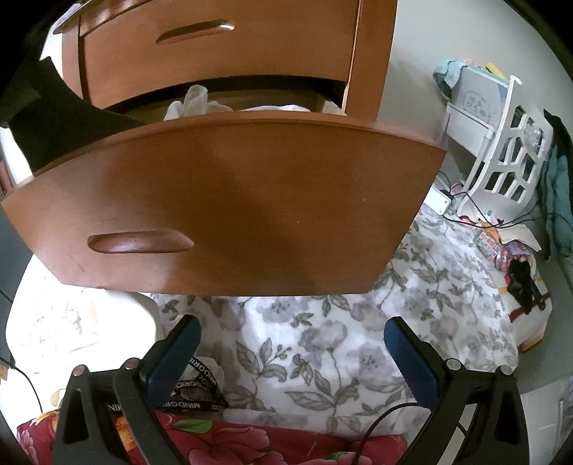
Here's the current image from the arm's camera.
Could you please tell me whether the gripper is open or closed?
The gripper is open.
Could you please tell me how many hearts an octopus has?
An octopus has three hearts.
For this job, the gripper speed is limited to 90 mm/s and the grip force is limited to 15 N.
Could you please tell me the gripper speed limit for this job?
The gripper speed limit is 90 mm/s.
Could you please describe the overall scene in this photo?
A brown drawer-like panel with an oval cut-out handle stands open above a surface covered in grey-and-white floral fabric. Two black gripper fingers reach in from the bottom edge, near some red patterned fabric. On the right there is a white plastic rack or basket, along with assorted small items and cables.
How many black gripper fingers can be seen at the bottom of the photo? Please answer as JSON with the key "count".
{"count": 2}
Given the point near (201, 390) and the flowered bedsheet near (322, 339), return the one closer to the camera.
the point near (201, 390)
